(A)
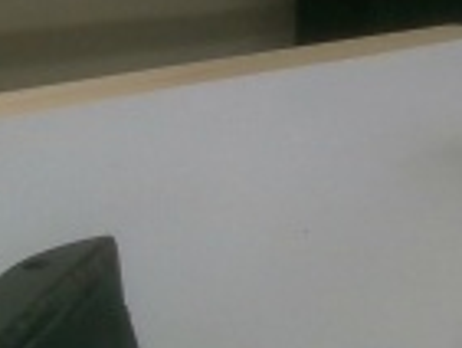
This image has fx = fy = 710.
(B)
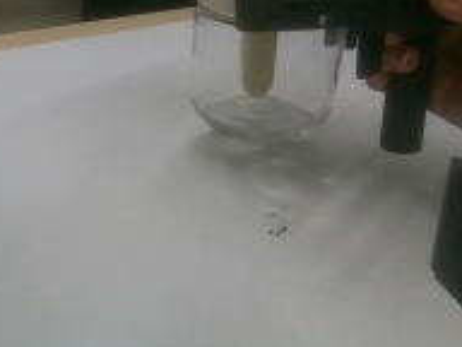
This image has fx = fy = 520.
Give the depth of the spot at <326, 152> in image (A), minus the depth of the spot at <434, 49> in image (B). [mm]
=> 87mm
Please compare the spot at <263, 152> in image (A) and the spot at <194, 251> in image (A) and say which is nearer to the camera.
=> the spot at <194, 251> in image (A)
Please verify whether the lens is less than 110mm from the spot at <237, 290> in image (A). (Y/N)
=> N
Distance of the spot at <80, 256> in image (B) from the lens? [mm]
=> around 228mm
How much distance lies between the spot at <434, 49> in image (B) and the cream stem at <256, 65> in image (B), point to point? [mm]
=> around 98mm
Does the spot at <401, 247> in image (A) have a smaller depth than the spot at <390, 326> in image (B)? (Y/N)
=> N
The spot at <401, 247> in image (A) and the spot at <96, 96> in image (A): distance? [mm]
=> around 288mm
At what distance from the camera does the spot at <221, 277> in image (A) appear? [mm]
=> around 279mm
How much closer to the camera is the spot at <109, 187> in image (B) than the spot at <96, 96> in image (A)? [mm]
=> 242mm
